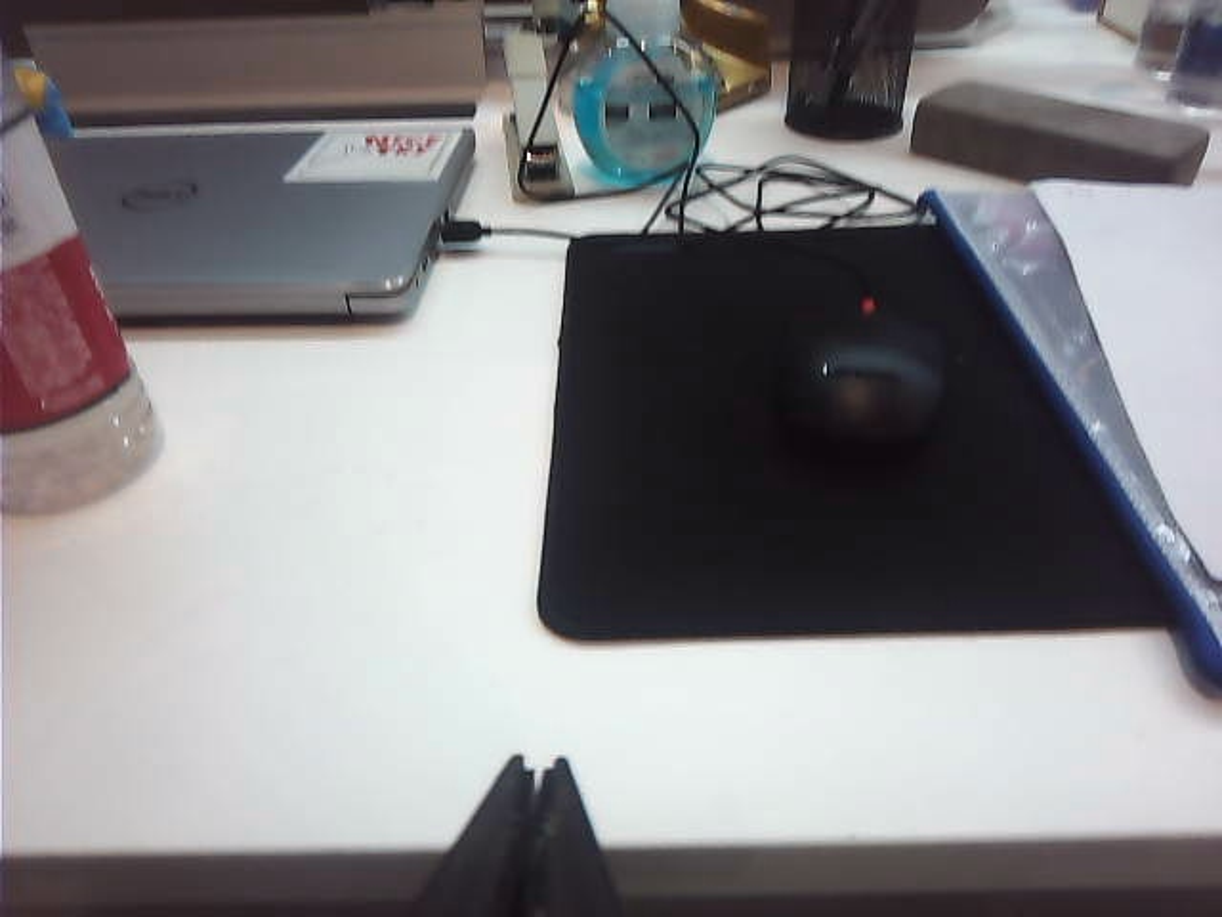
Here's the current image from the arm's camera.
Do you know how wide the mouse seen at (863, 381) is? about 5.8 cm
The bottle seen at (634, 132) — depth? about 51.9 cm
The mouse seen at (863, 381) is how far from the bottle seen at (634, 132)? about 27.8 cm
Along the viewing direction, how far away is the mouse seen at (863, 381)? about 31.1 cm
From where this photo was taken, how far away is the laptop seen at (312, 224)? about 45.4 cm
